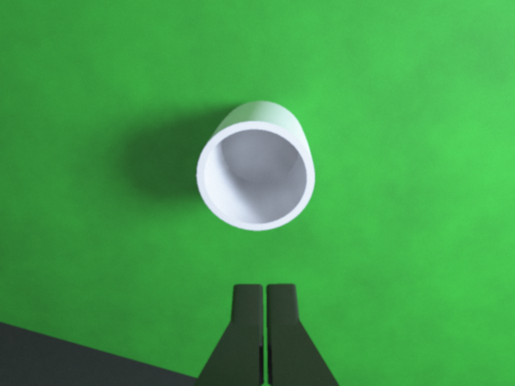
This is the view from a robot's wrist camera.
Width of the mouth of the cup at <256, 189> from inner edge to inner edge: 5.6 centimetres
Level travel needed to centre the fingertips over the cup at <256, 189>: 0.9 centimetres
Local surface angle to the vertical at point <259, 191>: 3°
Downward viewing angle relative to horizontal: 65°
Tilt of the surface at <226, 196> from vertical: 1°
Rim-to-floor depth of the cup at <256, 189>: 5.5 centimetres
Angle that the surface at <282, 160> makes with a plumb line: 90°
